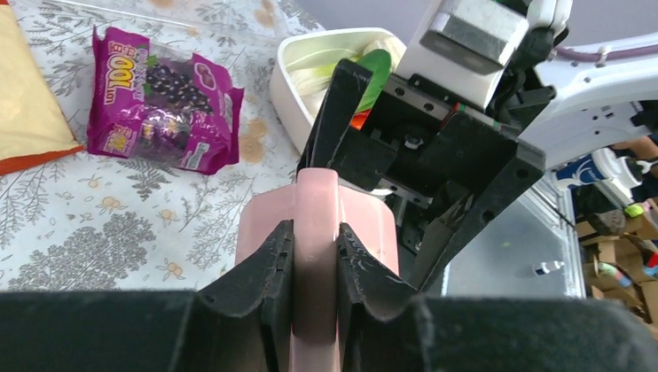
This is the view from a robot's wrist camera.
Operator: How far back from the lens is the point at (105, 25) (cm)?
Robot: 47.7 cm
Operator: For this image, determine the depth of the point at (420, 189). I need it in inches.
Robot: 11.2 in
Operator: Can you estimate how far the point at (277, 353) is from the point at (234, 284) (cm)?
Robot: 1.8 cm
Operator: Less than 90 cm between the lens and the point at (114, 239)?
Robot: yes
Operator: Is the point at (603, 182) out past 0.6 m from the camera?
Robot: yes
